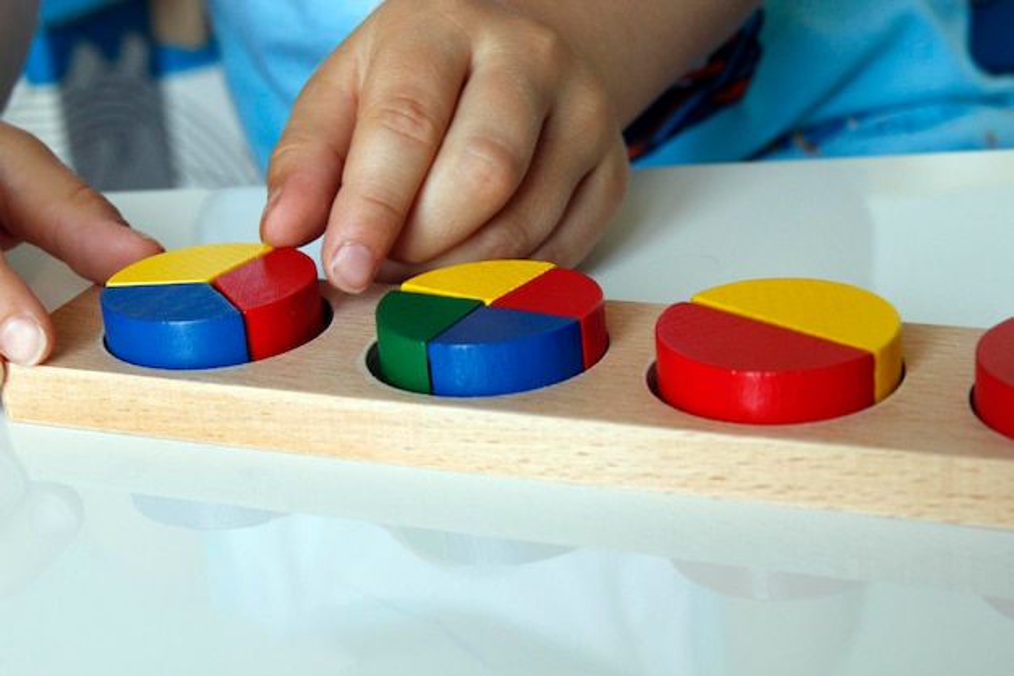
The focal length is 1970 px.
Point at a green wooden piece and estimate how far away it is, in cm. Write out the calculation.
Pixel: (413, 334)
Edges: (387, 383), (434, 295)
Size in the image = sqrt((434 - 387)**2 + (383 - 295)**2) = 100 px
Real size ~ 2.1 cm
Distance = focal length * real size / size in the image = 1970 * 2.1 / 100 = 41.4 cm
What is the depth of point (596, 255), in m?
0.524
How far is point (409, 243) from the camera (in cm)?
47.8
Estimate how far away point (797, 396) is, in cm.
37.9
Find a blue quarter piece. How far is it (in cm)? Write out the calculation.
Pixel: (504, 352)
Edges: (430, 363), (580, 342)
Size in the image = sqrt((580 - 430)**2 + (363 - 342)**2) = 151 px
Real size ~ 3.1 cm
Distance = focal length * real size / size in the image = 1970 * 3.1 / 151 = 40.4 cm
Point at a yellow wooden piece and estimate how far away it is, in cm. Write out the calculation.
Pixel: (822, 316)
Edges: (703, 290), (899, 344)
Size in the image = sqrt((899 - 703)**2 + (344 - 290)**2) = 203 px
Real size ~ 4.1 cm
Distance = focal length * real size / size in the image = 1970 * 4.1 / 203 = 39.8 cm
